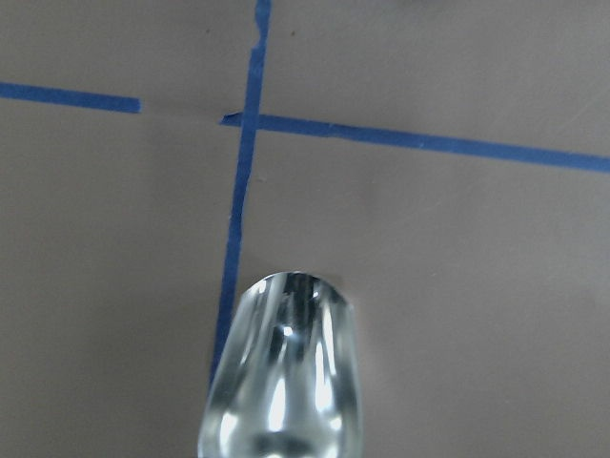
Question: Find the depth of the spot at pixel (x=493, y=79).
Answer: 28.8 centimetres.

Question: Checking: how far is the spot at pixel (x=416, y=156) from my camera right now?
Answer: 29.2 centimetres.

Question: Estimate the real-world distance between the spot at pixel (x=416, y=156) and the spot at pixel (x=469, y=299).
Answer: 10.4 centimetres.

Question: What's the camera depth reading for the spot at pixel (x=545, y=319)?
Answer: 30.3 centimetres.

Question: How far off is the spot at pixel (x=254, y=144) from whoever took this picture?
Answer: 29.2 centimetres.

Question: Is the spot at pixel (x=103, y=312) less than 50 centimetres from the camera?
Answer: Yep.

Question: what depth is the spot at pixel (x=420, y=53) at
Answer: 28.6 centimetres.

